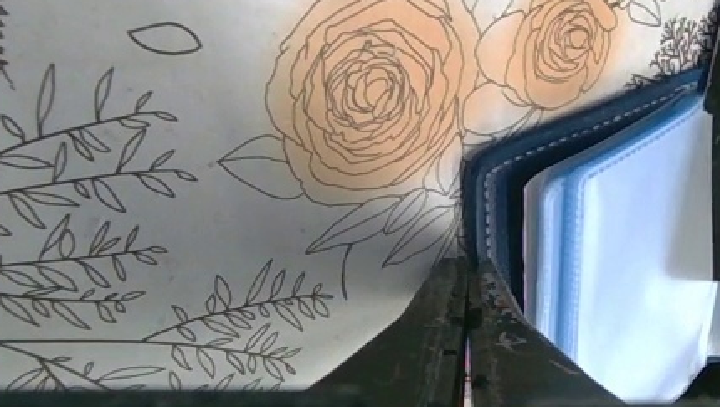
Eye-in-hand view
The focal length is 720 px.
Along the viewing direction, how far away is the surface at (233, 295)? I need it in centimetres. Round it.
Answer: 13 cm.
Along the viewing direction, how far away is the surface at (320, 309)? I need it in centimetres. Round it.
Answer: 14 cm.
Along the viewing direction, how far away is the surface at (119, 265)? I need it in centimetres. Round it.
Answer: 12 cm.
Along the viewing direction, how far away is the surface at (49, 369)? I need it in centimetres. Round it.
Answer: 12 cm.
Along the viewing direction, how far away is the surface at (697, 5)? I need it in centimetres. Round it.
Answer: 15 cm.
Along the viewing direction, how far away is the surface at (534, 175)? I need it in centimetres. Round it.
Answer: 15 cm.
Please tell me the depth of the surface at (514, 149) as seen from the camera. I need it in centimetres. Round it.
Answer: 14 cm.
